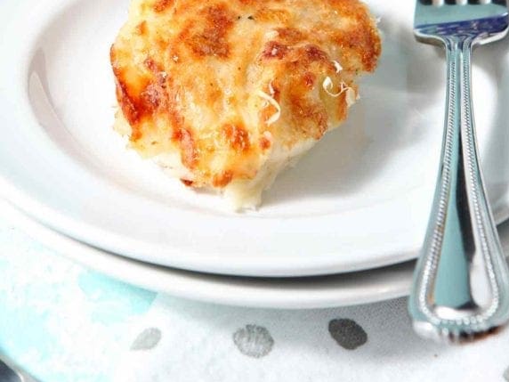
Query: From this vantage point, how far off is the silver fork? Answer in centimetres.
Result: 51.2 cm
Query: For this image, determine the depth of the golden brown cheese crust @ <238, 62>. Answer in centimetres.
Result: 55.5 cm
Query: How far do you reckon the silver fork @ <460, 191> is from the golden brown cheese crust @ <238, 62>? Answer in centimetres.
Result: 8.5 cm
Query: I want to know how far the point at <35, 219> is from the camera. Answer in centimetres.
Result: 51.9 cm
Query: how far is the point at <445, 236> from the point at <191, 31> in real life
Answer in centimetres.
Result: 11.5 cm
